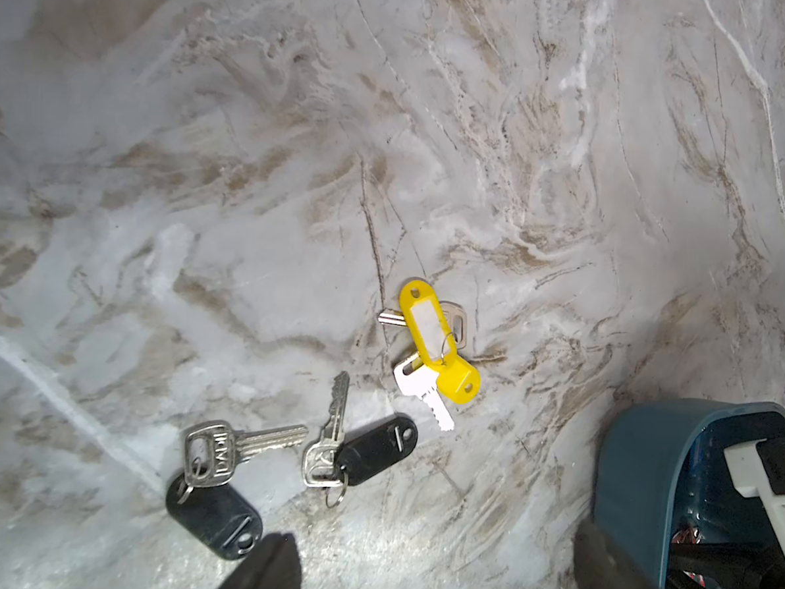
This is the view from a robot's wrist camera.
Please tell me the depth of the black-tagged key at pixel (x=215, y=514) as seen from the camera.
The camera is 198 mm from the black-tagged key at pixel (x=215, y=514).
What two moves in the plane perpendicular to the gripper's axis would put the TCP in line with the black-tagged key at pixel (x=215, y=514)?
To line the gripper up with the black-tagged key at pixel (x=215, y=514) in its own frame, it should move 100 mm left and 81 mm down.
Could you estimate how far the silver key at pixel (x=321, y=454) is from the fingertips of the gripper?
It measures 142 mm.
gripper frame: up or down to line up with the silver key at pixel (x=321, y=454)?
In the end effector's frame, pointing straight at the silver key at pixel (x=321, y=454) requires the gripper to move down.
